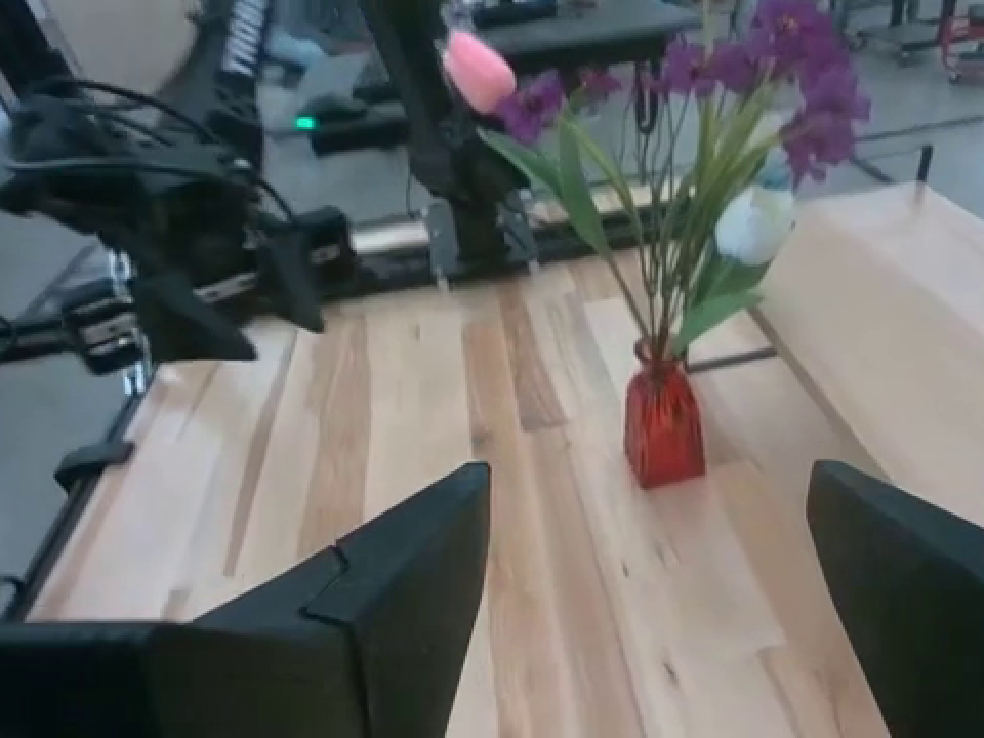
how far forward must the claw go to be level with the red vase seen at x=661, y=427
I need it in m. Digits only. 0.343
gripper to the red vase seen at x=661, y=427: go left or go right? right
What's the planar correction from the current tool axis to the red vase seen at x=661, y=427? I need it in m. right: 0.042, then down: 0.151
